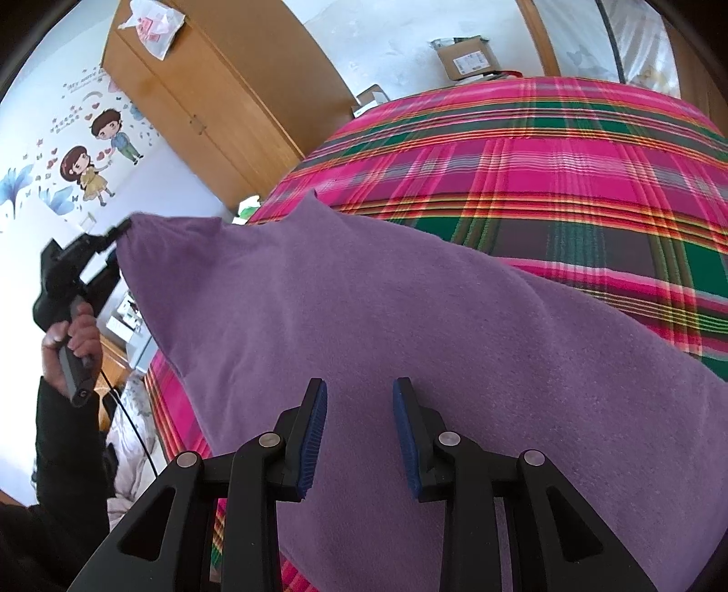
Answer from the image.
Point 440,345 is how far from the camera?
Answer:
Somewhere near 124 mm.
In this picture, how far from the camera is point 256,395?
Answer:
About 167 mm from the camera.
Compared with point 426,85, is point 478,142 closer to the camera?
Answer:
Yes.
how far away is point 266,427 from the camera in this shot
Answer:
150 mm from the camera.
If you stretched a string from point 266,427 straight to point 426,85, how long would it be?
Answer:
Just about 1417 mm.
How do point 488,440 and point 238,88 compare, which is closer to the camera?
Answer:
Point 488,440 is nearer the lens.
